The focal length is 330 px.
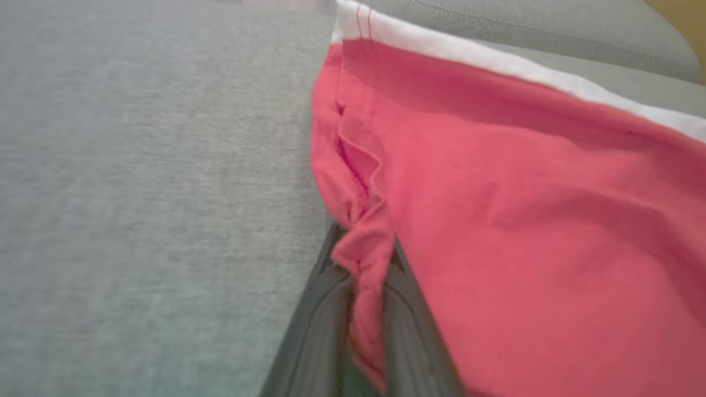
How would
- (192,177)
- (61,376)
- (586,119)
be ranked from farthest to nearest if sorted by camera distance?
1. (586,119)
2. (192,177)
3. (61,376)

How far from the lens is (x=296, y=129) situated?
0.140 m

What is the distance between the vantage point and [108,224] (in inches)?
3.97

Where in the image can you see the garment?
(571, 209)

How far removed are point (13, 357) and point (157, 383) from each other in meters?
0.035

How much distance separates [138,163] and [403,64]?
4.49 inches

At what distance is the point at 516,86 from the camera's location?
0.141m

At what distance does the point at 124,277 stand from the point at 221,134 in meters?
0.062

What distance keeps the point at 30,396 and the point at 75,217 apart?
5.0 centimetres

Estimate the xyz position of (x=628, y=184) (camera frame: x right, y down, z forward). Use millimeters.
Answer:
(113, -6, 131)

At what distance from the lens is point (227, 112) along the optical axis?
140mm

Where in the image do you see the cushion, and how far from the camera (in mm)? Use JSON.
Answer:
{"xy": [95, 175], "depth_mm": 111}

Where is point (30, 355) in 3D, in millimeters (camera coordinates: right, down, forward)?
(-78, 38, 78)

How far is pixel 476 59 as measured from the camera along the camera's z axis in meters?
0.143

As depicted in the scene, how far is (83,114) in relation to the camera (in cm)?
12.7

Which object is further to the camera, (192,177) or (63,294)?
(192,177)

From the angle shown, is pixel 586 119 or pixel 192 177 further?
pixel 586 119

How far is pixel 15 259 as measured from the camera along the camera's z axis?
90 mm

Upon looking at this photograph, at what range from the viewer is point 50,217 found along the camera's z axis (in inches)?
3.91
